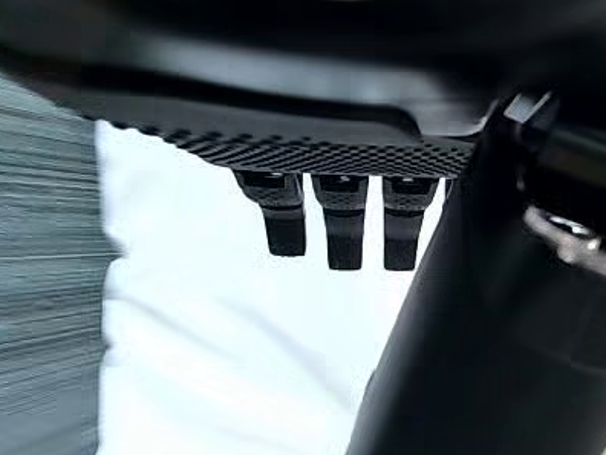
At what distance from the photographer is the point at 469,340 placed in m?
0.061

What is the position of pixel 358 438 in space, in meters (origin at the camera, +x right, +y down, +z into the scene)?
(0.010, 0.039, 0.082)

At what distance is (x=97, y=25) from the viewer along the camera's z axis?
0.187 feet

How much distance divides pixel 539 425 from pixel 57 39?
0.251ft

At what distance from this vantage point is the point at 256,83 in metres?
0.059

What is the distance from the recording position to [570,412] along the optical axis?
0.057 meters

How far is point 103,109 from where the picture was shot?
6.8cm

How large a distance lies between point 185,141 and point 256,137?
0.47 inches

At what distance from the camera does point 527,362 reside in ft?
0.186

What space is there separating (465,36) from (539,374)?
0.043 meters

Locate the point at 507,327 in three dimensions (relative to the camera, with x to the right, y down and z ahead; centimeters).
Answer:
(2.7, 1.3, 5.7)

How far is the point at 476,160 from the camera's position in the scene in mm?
63

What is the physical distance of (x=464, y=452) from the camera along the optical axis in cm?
6.5

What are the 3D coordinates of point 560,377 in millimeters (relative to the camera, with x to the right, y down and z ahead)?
(34, 20, 55)

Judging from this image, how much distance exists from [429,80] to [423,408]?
0.047 m

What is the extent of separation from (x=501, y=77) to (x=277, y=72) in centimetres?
2.6

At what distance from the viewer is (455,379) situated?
0.206ft
